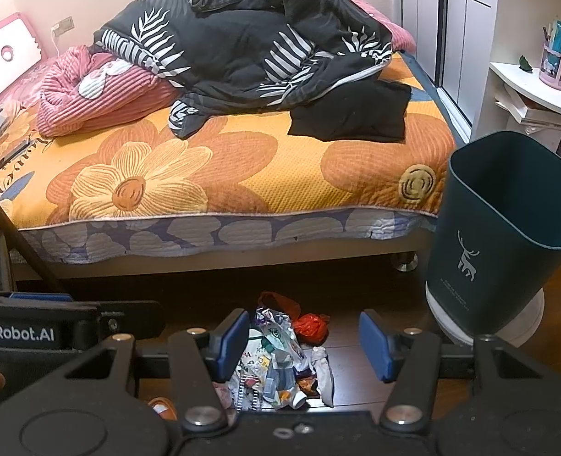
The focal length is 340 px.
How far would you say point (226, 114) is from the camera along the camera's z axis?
732mm

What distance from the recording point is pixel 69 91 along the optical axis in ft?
2.52

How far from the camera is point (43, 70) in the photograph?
1483 mm

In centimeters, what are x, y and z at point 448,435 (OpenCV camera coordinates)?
(2.8, 3.6, 4.6)

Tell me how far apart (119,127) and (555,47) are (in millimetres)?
1144

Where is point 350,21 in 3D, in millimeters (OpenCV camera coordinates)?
(148, -466, 657)

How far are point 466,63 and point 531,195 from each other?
2.487ft

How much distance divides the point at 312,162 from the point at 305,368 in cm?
41.6

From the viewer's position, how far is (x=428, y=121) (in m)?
0.60

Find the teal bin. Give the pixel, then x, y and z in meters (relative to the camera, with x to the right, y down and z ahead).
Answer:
[509, 237], at (0.280, 0.010, 0.352)

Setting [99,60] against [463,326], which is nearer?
[463,326]

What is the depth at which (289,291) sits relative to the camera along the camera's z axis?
87.1 centimetres

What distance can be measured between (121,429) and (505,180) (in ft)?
2.18

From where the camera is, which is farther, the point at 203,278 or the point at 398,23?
the point at 398,23

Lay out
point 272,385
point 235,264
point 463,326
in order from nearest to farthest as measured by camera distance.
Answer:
point 463,326 < point 272,385 < point 235,264

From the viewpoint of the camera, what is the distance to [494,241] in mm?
381

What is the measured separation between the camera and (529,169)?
481 mm

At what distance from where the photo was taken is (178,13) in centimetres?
70.4
